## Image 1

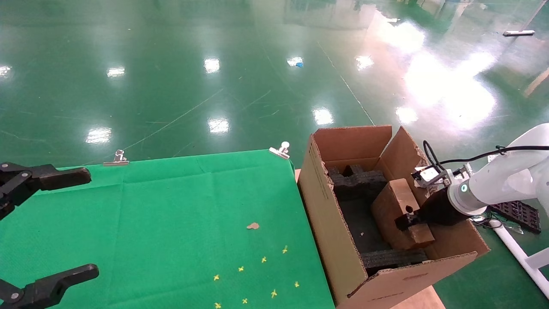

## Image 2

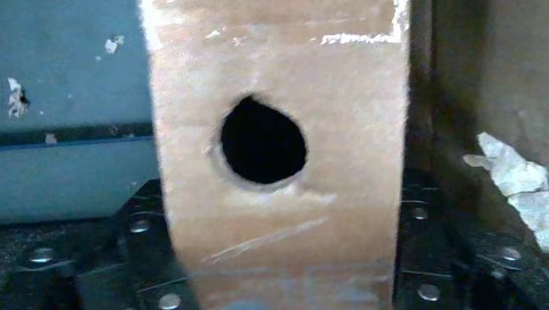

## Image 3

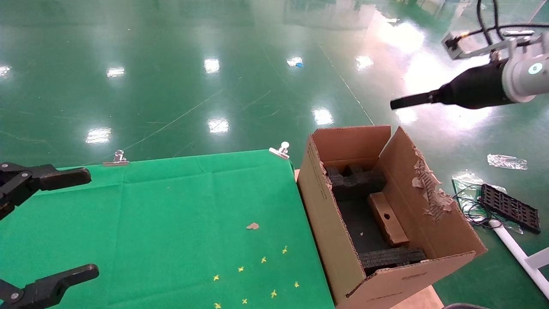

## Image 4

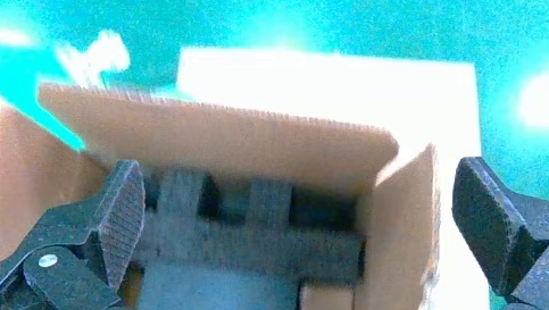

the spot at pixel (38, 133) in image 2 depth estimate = 25.1 cm
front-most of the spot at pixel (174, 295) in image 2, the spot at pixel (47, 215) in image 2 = the spot at pixel (174, 295) in image 2
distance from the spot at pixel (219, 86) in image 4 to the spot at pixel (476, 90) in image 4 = 23.8 cm
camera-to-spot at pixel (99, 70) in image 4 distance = 46.5 cm
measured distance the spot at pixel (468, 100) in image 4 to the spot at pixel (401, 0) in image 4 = 11.5 cm
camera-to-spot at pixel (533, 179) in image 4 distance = 44.0 cm
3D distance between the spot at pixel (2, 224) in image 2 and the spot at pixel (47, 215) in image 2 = 2.2 cm
